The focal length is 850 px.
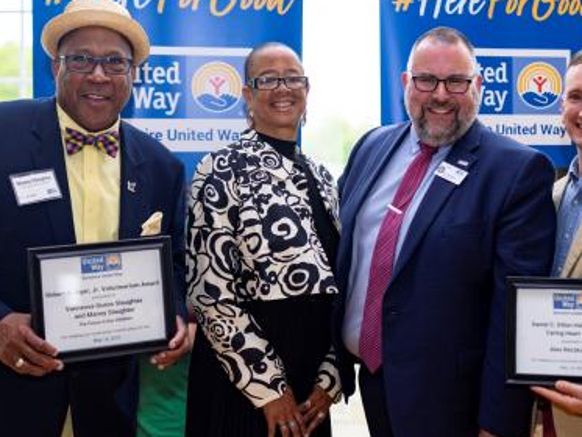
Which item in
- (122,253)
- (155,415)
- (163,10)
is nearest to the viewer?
(122,253)

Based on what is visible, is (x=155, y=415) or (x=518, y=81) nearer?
(x=155, y=415)

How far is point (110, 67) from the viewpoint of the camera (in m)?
2.36

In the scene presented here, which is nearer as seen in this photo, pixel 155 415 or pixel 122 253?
pixel 122 253

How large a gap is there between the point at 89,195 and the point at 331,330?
2.55 ft

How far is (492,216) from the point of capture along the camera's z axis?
2.25m

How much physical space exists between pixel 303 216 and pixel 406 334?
431 millimetres

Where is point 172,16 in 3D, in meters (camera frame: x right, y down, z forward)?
(-0.51, -0.86, 3.66)

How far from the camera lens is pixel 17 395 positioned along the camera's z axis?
224cm

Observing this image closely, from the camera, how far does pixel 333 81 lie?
203 inches

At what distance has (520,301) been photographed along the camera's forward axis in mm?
2098

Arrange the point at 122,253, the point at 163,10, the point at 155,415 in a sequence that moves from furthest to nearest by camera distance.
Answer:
the point at 163,10
the point at 155,415
the point at 122,253

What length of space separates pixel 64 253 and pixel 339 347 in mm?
854

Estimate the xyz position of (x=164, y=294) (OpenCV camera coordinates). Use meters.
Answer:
(-0.32, 0.19, 2.16)

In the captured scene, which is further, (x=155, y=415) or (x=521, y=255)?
(x=155, y=415)

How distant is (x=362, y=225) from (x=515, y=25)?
172 cm

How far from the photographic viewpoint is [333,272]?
2477 mm

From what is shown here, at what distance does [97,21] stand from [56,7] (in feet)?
4.45

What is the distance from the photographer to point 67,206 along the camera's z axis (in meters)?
2.25

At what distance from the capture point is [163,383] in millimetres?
2993

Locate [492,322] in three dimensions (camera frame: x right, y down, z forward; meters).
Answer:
(0.53, 0.27, 2.23)

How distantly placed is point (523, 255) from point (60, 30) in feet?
4.57

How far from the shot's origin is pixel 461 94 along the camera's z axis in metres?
2.41
